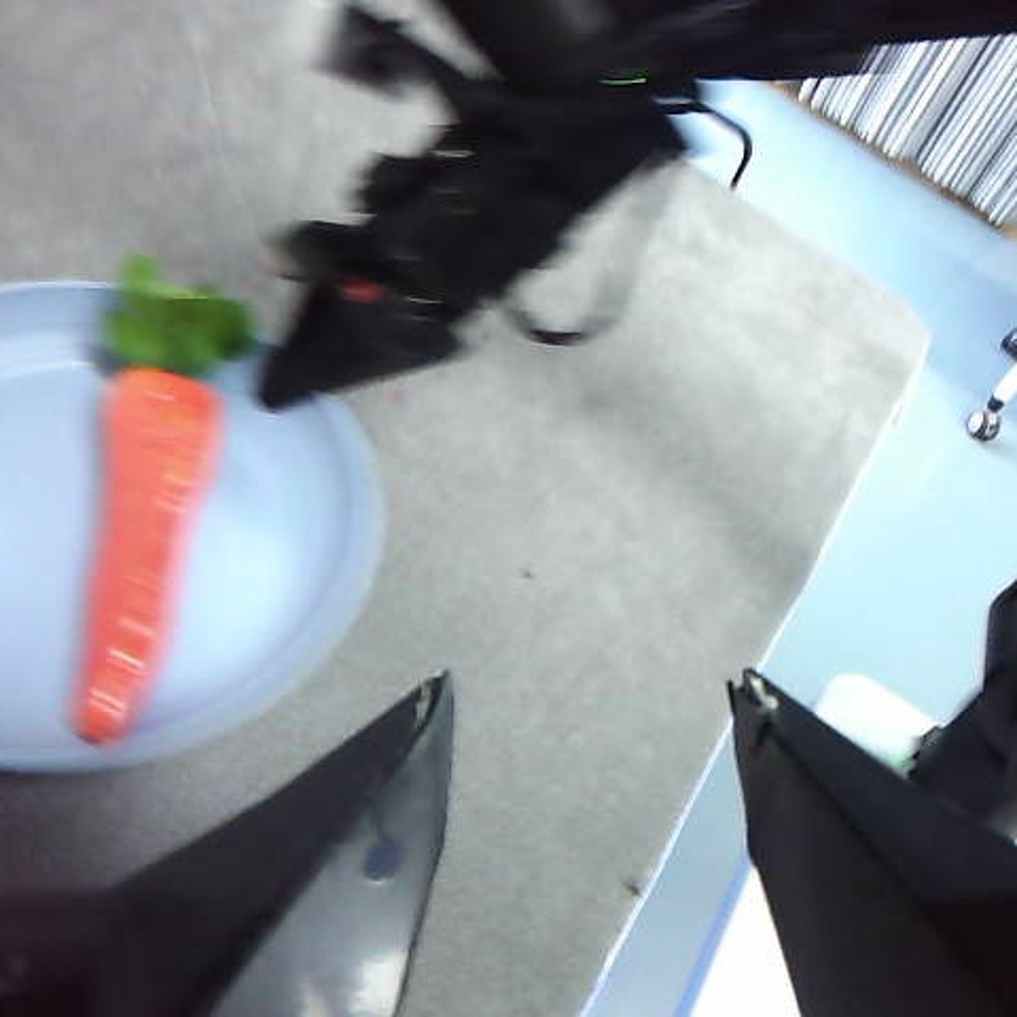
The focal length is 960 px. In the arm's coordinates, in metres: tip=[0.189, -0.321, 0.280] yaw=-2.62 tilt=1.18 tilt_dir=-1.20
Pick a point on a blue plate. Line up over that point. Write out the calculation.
Blue plate: pixel (316, 507)
Spot straight below the gripper: below the image
Gap right in the image ≈ -0.056 m
Gap up in the image ≈ 0.246 m
Image right, in the arm's axes = (cos(yaw), sin(yaw)) = (cos(-2.62), sin(-2.62)) = (-0.867, -0.498)
Image up, in the arm's axes = (-sin(yaw), cos(yaw)) = (0.498, -0.867)
Move = gap right * image right + gap up * image up = -0.056 * (-0.867, -0.498) + 0.246 * (0.498, -0.867) = (0.171, -0.185) m
Goal = tip + move = (0.189, -0.321) + (0.171, -0.185) = (0.360, -0.506) m
Length of the move = sqrt(0.171^2 + (-0.185)^2) = 0.252 m
Lined up before the move (within 0.02 m)? 0.252 >= 0.02, so no
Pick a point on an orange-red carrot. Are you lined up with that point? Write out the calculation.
Orange-red carrot: pixel (143, 530)
Spot straight below the gripper: below the image
Gap right in the image ≈ -0.117 m
Gap up in the image ≈ 0.201 m
Image right, in the arm's axes = (cos(yaw), sin(yaw)) = (cos(-2.62), sin(-2.62)) = (-0.867, -0.498)
Image up, in the arm's axes = (-sin(yaw), cos(yaw)) = (0.498, -0.867)
Move = gap right * image right + gap up * image up = -0.117 * (-0.867, -0.498) + 0.201 * (0.498, -0.867) = (0.202, -0.116) m
Goal = tip + move = (0.189, -0.321) + (0.202, -0.116) = (0.391, -0.437) m
Length of the move = sqrt(0.202^2 + (-0.116)^2) = 0.233 m
Lined up (within 0.02 m)? 0.233 >= 0.02, so no
